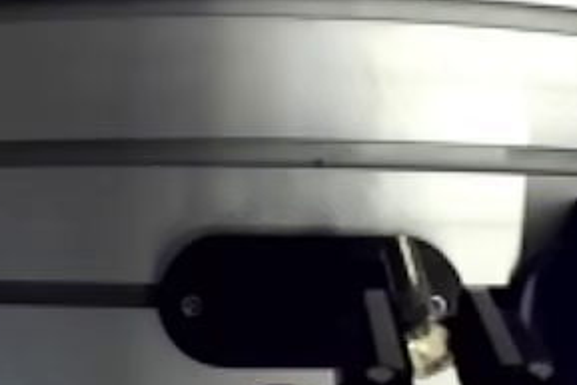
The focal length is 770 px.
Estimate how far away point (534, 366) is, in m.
0.141
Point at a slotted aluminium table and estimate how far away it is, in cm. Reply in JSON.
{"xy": [48, 84], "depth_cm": 24.7}
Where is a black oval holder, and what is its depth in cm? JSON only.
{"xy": [268, 294], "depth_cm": 25.4}
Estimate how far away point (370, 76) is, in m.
0.251
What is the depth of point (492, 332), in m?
0.155
